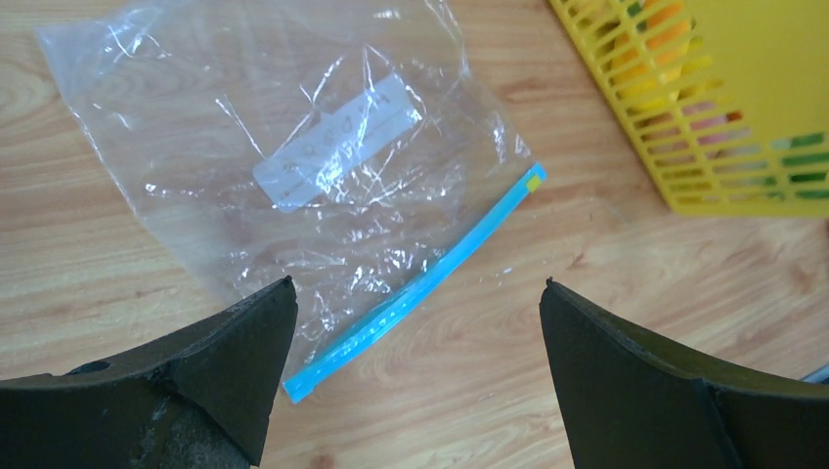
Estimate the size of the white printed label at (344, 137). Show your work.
Physical span ≈ 13.0 cm
Edge pixels: (269, 196), (406, 91)
Apparent span = sqrt((406 - 269)^2 + (196 - 91)^2) = 173 px
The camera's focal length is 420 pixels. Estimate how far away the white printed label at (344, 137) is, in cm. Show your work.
Depth = focal length * physical span / apparent span = 420 * 13.0 / 173 = 31.6 cm
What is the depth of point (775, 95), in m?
0.298
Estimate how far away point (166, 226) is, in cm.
25.7
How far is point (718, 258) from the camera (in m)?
0.458
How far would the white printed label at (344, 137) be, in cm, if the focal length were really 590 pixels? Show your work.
Depth = focal length * physical span / apparent span = 590 * 13.0 / 173 = 44.3 cm
